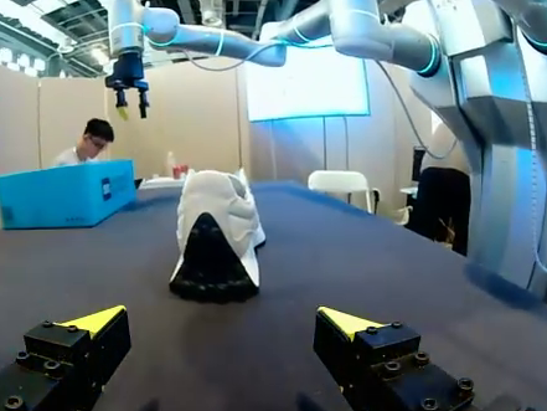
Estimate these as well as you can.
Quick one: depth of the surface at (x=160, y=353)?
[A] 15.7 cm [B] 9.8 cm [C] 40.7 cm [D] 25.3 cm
A
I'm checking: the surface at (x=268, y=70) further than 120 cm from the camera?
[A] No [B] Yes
B
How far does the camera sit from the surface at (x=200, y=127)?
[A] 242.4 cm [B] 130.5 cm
A
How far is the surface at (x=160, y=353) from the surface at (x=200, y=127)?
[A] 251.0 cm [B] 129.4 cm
A
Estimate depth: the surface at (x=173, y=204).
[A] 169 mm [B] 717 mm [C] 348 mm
B
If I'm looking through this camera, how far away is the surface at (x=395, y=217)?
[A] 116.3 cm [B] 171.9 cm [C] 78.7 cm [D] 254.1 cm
D
